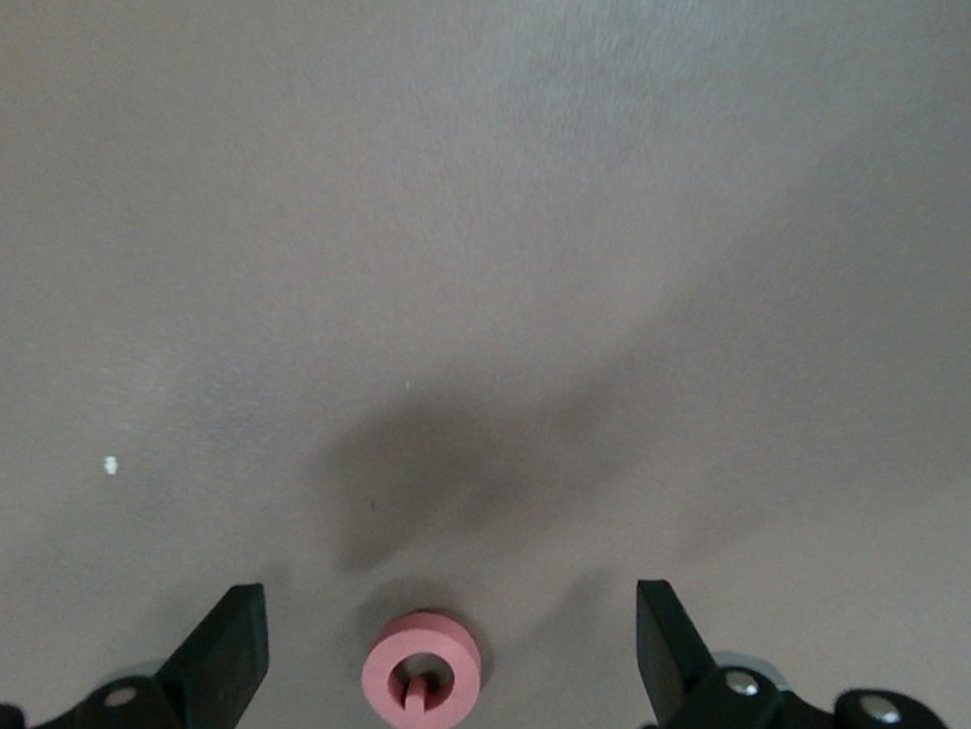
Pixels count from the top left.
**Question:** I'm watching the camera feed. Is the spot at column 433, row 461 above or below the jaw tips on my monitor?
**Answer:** Above

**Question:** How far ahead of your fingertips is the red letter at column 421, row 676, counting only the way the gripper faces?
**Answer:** Roughly 1.5cm

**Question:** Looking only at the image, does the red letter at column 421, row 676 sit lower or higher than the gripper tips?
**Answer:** Lower

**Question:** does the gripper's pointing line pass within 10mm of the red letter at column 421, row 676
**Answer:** No

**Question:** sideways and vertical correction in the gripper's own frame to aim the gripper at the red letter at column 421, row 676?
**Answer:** 1.0cm left, 3.3cm down

